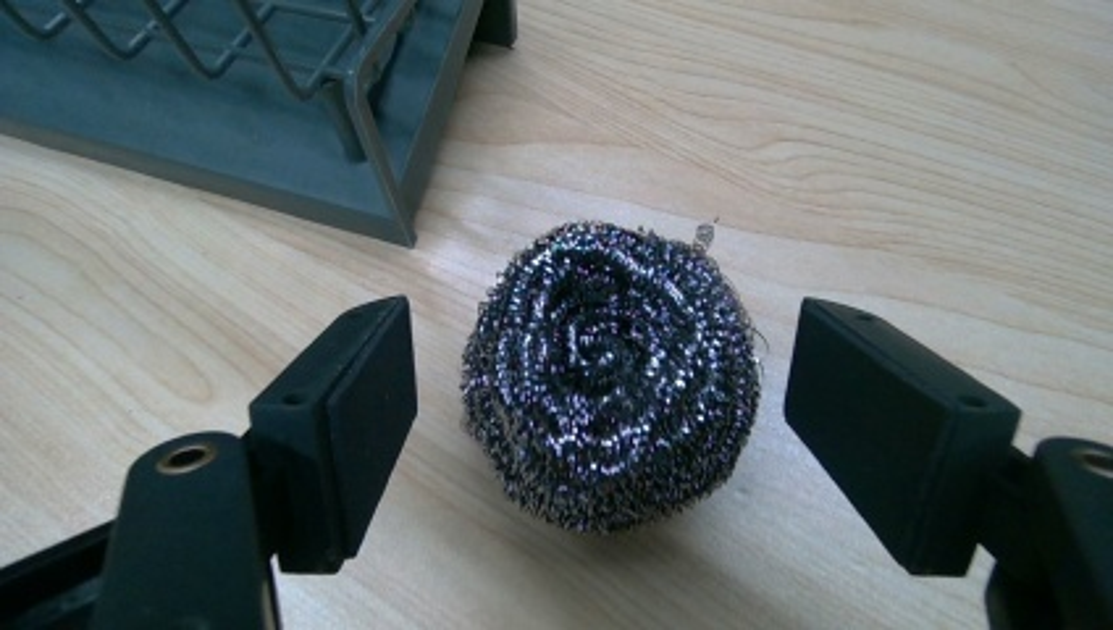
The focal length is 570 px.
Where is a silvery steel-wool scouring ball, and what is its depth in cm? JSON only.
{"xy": [612, 363], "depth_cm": 10.6}
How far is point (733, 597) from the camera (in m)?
0.129
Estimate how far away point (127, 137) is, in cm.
17.4
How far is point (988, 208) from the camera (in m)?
0.172
